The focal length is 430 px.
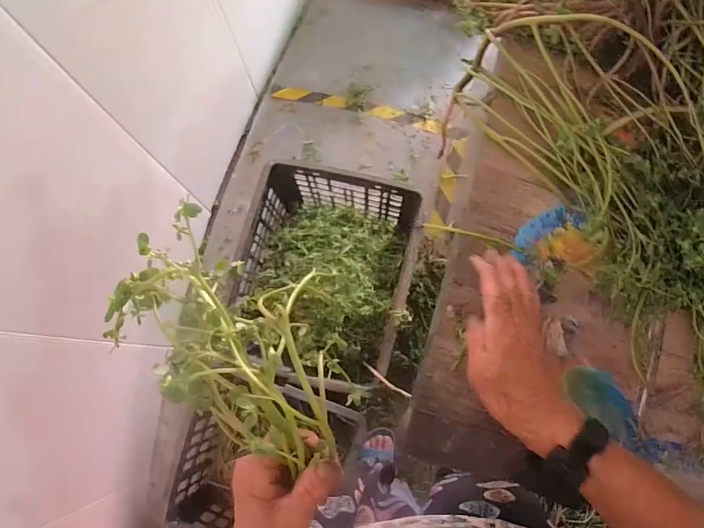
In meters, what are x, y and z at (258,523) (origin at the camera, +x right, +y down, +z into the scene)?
(-0.066, 0.172, 0.244)

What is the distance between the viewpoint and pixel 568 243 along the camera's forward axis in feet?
1.25

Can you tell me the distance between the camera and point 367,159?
1242mm

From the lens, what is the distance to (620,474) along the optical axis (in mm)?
232

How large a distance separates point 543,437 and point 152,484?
1.17m

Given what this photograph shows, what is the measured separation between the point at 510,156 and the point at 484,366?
20.7cm

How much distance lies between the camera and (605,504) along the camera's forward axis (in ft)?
0.77

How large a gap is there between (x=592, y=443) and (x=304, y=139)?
3.807 feet

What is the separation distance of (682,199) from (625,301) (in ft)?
0.45

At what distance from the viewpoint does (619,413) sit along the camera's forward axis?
0.34m

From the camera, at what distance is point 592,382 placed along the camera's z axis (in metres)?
0.35

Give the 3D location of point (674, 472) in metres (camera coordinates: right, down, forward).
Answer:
(0.352, 0.215, 0.321)

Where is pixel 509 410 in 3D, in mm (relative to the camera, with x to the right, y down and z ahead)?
(122, 111, 298)

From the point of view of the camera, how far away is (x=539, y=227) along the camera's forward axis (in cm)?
38.6

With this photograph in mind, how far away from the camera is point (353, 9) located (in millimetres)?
1367

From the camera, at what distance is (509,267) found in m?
0.36
